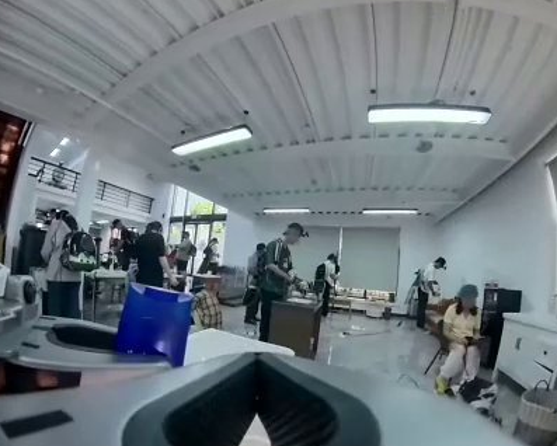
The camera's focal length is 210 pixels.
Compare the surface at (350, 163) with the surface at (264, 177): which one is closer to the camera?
the surface at (350, 163)

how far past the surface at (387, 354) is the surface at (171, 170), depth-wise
around 1.32 metres

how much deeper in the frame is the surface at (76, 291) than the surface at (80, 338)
around 1.50 metres

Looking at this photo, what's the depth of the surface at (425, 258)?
around 4.57 metres

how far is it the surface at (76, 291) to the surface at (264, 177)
around 3.62 metres

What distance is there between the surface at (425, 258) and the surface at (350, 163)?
around 3.17 metres

